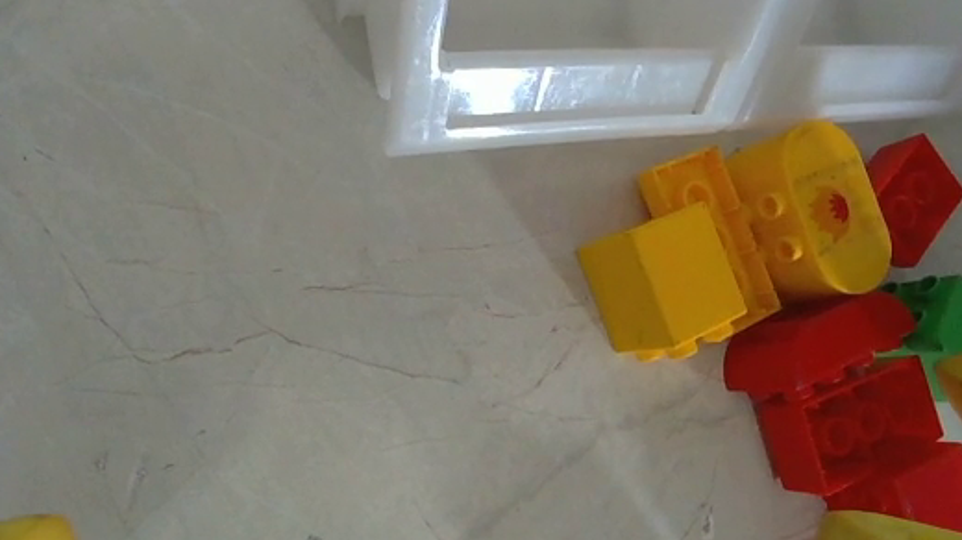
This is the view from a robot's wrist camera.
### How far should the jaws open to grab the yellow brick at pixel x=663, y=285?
43 mm

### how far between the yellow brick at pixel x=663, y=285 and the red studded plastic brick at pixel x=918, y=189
142 mm

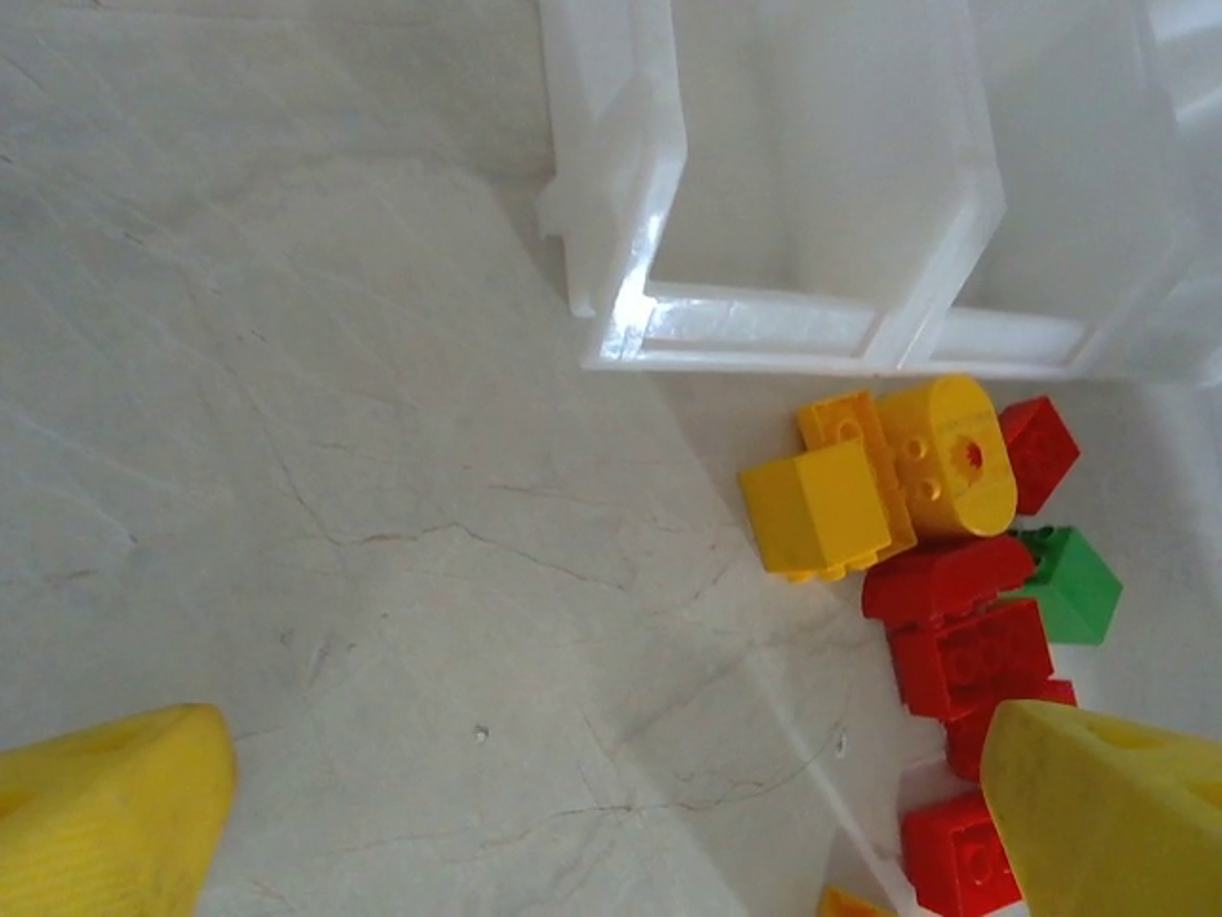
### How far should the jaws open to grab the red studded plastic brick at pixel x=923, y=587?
25 mm

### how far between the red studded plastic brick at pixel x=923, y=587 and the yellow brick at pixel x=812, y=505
59 mm

